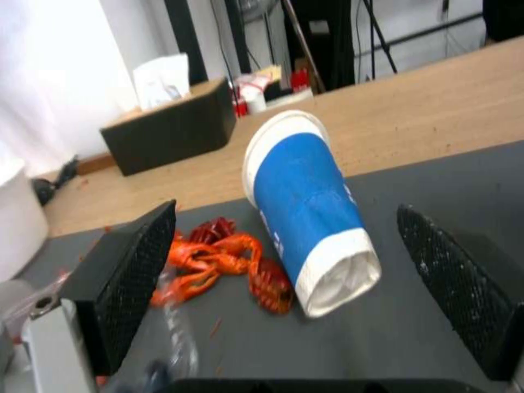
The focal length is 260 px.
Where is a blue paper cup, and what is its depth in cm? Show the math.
Pixel: (309, 213)
Edges: (266, 229), (350, 193)
Span in pixels = sqrt((350 - 266)^2 + (229 - 193)^2) = 91 px
Physical span: about 7.1 cm
Distance from the camera = focal length * physical span / span in pixels = 260 * 7.1 / 91 = 20.3 cm
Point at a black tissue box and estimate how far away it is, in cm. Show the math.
Pixel: (169, 127)
Edges: (113, 158), (232, 105)
Span in pixels = sqrt((232 - 113)^2 + (158 - 105)^2) = 130 px
Physical span: about 24.1 cm
Distance from the camera = focal length * physical span / span in pixels = 260 * 24.1 / 130 = 48.2 cm
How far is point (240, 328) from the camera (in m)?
0.215
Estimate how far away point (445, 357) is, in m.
0.161
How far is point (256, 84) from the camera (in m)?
1.050
